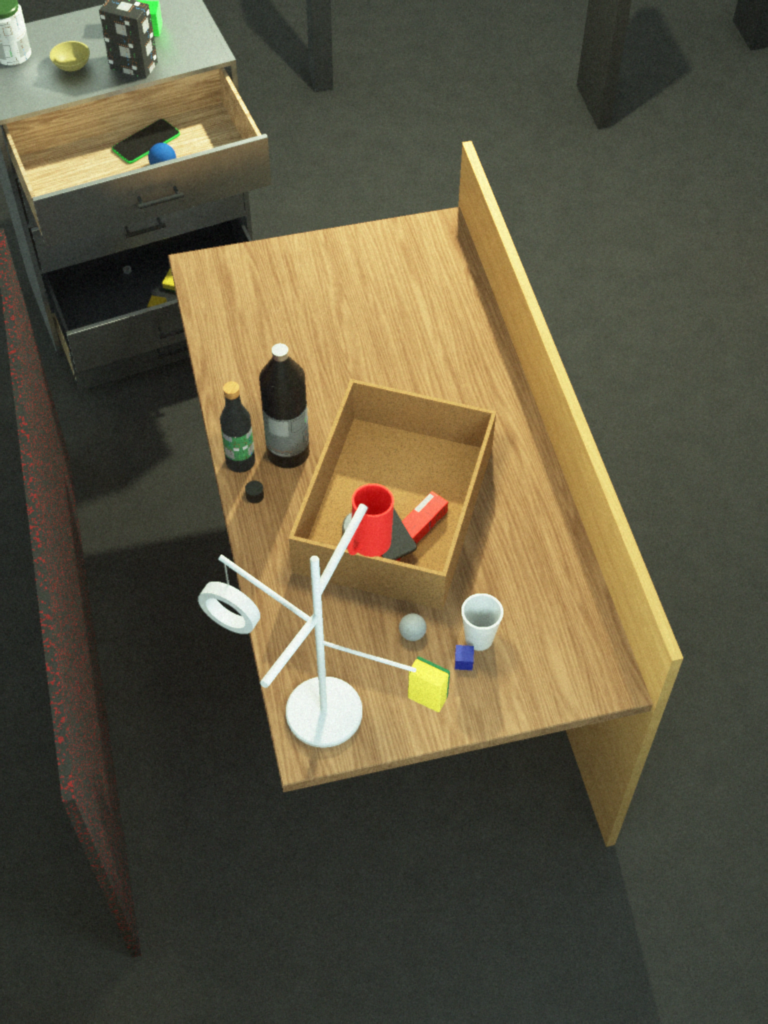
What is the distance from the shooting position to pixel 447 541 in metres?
2.769

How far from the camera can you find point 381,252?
322.0 centimetres

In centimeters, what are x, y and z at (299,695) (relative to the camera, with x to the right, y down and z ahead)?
(-15.2, 33.1, 256.3)

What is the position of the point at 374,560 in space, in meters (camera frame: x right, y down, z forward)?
(-0.017, 0.089, 2.609)

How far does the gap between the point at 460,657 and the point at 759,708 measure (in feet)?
3.418

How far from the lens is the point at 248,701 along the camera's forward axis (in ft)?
10.847

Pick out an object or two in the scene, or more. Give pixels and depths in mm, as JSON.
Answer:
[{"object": "cap", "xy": [254, 492], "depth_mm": 2802}, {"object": "block", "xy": [464, 657], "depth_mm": 2588}]

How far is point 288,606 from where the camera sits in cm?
229.5

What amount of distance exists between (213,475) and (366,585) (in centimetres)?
109.5

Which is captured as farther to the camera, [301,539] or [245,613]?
[301,539]

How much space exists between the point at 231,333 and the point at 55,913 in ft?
4.241

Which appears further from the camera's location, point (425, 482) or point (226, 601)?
point (425, 482)

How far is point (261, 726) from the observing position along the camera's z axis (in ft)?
10.728

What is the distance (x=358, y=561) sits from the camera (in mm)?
2627

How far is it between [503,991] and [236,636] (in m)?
1.030

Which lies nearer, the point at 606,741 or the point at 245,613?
the point at 245,613

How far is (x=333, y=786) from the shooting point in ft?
10.454

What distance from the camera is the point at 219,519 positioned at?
3.598m
